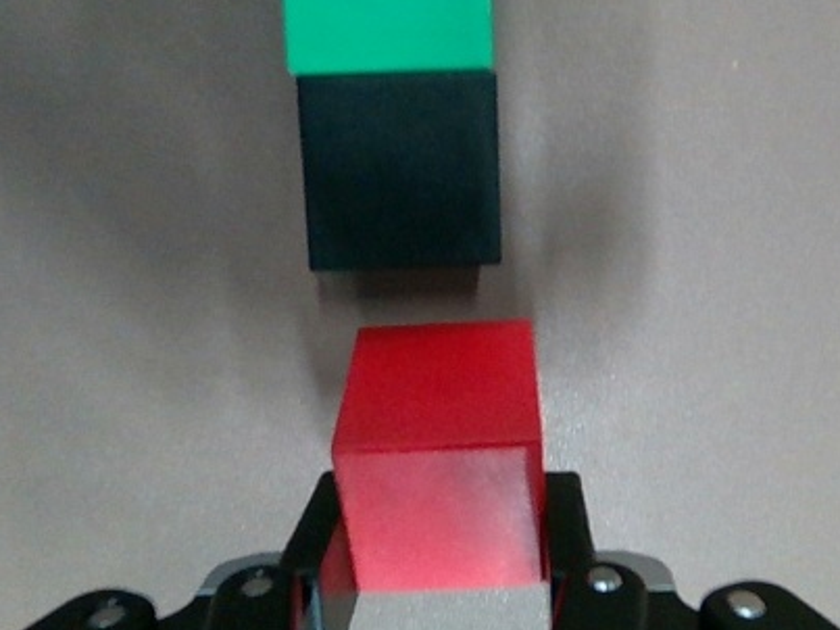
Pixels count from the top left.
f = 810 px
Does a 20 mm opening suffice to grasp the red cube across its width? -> No
